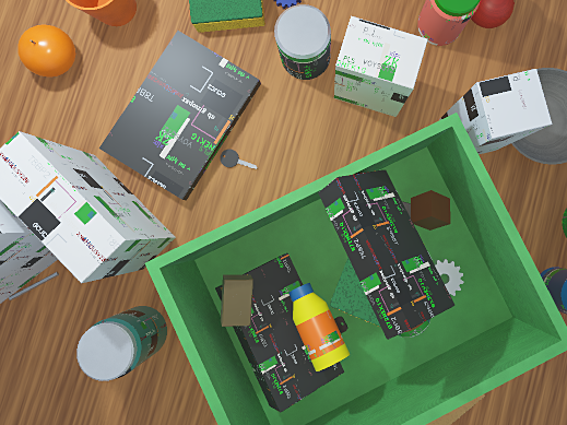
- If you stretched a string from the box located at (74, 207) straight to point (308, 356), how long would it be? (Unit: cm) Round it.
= 34
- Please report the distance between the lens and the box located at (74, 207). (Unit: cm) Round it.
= 63
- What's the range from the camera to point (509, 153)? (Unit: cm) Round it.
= 79
